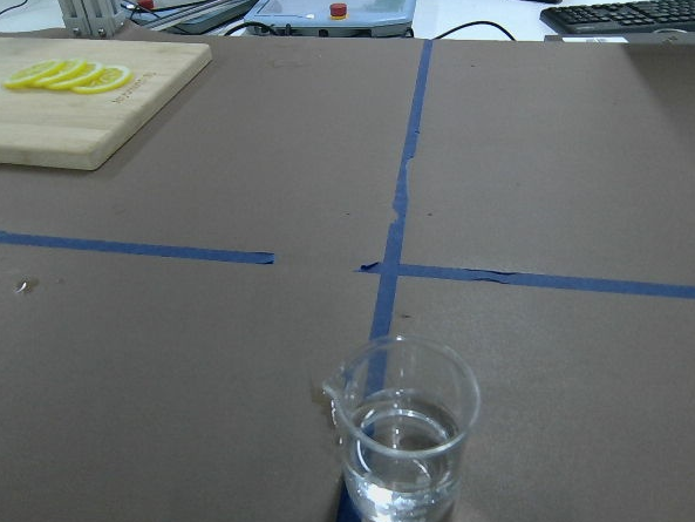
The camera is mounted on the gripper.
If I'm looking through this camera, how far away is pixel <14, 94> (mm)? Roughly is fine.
Around 496 millimetres.

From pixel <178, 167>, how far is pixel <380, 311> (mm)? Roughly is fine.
Around 219 millimetres.

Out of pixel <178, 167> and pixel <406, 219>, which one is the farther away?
Pixel <178, 167>.

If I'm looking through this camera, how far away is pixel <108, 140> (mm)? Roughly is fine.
Around 428 millimetres.

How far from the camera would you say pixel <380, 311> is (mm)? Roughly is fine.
Around 296 millimetres.

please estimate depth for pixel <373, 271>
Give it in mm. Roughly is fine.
Around 321 millimetres.

